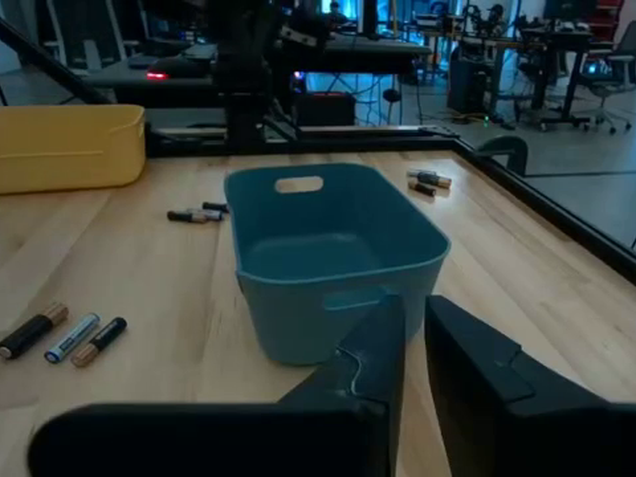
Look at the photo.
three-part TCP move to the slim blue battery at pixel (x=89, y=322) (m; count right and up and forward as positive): [-0.218, -0.111, 0.177]
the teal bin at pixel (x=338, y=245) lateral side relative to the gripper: left
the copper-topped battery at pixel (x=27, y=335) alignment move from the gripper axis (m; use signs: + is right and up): [-0.250, -0.110]
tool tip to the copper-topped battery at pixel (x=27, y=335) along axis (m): 0.158
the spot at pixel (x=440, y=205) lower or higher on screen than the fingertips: higher
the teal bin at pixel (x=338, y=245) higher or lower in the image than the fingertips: higher
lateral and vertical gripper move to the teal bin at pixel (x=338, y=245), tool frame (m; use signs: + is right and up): [-0.045, -0.103]
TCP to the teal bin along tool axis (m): 0.312
